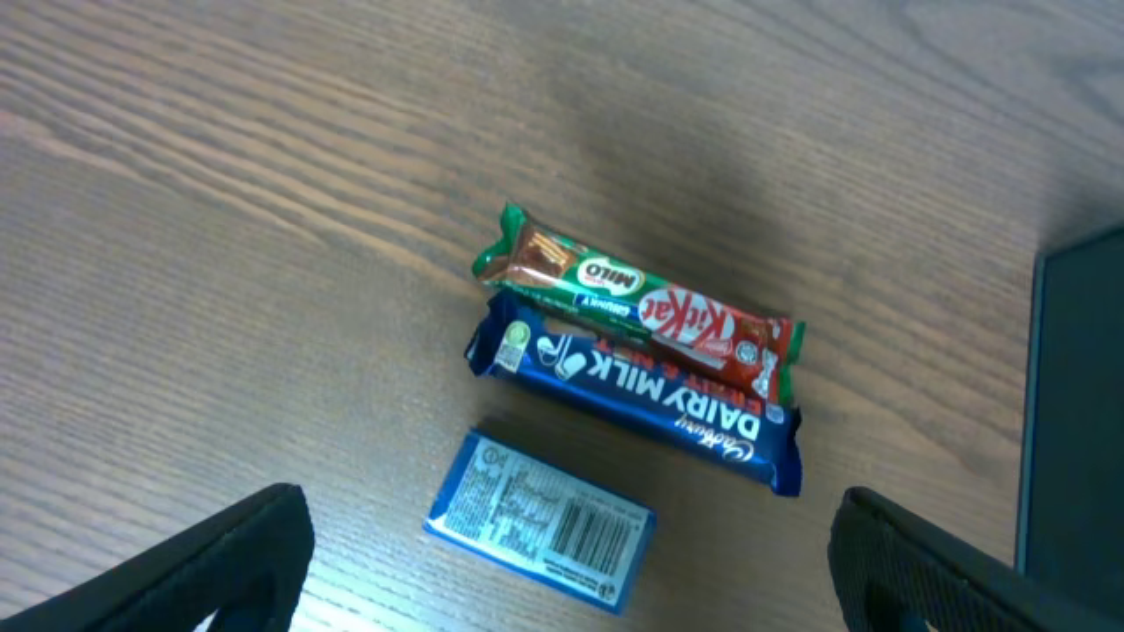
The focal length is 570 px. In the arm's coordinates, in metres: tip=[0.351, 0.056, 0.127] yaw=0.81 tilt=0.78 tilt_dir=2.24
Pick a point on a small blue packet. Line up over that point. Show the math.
Small blue packet: pixel (524, 515)
Where the gripper would land: (518, 507)
Offset right in the image ≈ 0.001 m
Offset up in the image ≈ -0.003 m
Image right, in the arm's axes = (cos(yaw), sin(yaw)) = (cos(0.81), sin(0.81)) = (0.689, 0.724)
Image up, in the arm's axes = (-sin(yaw), cos(yaw)) = (-0.724, 0.689)
Move = offset right × image right + offset up × image up = 0.001 × (0.689, 0.724) + (-0.003) × (-0.724, 0.689) = (0.003, -0.001) m
Target = tip + move = (0.351, 0.056) + (0.003, -0.001) = (0.354, 0.055) m
Length of the move = √(0.003² + (-0.001)²) = 0.003 m
Lined up before the move (within 0.02 m)? 0.003 < 0.02, so yes
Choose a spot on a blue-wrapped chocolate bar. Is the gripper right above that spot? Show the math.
Blue-wrapped chocolate bar: pixel (634, 388)
Where the gripper would land: (518, 507)
Offset right in the image ≈ 0.044 m
Offset up in the image ≈ 0.045 m
Image right, in the arm's axes = (cos(yaw), sin(yaw)) = (cos(0.81), sin(0.81)) = (0.689, 0.724)
Image up, in the arm's axes = (-sin(yaw), cos(yaw)) = (-0.724, 0.689)
Move = offset right × image right + offset up × image up = 0.044 × (0.689, 0.724) + 0.045 × (-0.724, 0.689) = (-0.002, 0.063) m
Target = tip + move = (0.351, 0.056) + (-0.002, 0.063) = (0.349, 0.119) m
Length of the move = √((-0.002)² + 0.063²) = 0.063 m
Lined up (within 0.02 m)? 0.063 ≥ 0.02, so no
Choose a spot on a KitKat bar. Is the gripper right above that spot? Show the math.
KitKat bar: pixel (734, 344)
Where the gripper would land: (518, 507)
Offset right in the image ≈ 0.085 m
Offset up in the image ≈ 0.063 m
Image right, in the arm's axes = (cos(yaw), sin(yaw)) = (cos(0.81), sin(0.81)) = (0.689, 0.724)
Image up, in the arm's axes = (-sin(yaw), cos(yaw)) = (-0.724, 0.689)
Move = offset right × image right + offset up × image up = 0.085 × (0.689, 0.724) + 0.063 × (-0.724, 0.689) = (0.013, 0.105) m
Target = tip + move = (0.351, 0.056) + (0.013, 0.105) = (0.364, 0.161) m
Length of the move = √(0.013² + 0.105²) = 0.106 m
Lined up (within 0.02 m)? 0.106 ≥ 0.02, so no
